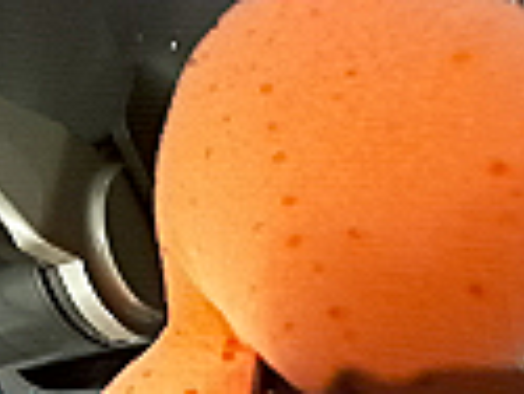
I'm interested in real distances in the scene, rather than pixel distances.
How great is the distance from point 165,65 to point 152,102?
2.6 centimetres

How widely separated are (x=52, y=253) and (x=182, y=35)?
0.500 ft

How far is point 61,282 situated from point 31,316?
0.102 ft

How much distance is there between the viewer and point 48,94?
0.959 feet

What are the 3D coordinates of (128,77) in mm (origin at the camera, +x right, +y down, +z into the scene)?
(-100, -89, 266)

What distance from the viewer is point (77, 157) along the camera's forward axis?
8.06 inches

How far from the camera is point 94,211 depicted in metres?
0.201

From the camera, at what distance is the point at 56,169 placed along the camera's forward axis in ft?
0.630

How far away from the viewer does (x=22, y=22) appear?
0.953 feet

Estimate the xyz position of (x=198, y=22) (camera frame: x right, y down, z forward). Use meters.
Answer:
(-0.039, -0.108, 0.225)

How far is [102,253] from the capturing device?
19.7 cm

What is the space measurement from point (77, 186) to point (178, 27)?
0.118 meters

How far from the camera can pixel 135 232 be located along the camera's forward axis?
0.712 ft

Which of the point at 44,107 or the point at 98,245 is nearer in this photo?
the point at 98,245

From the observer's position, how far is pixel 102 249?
0.646 ft

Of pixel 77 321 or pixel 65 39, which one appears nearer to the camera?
pixel 77 321
